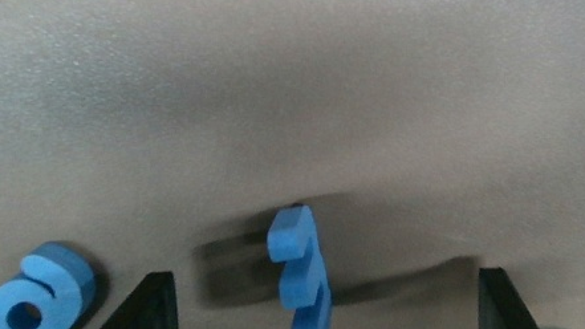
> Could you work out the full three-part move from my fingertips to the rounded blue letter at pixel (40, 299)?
The three-part move needed to put the fingertips on the rounded blue letter at pixel (40, 299) is 8.4 centimeters to the left, 0.0 centimeters down and 1.4 centimeters back.
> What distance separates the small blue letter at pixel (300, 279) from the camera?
Seen from the camera, the small blue letter at pixel (300, 279) lies at a depth of 13.2 centimeters.
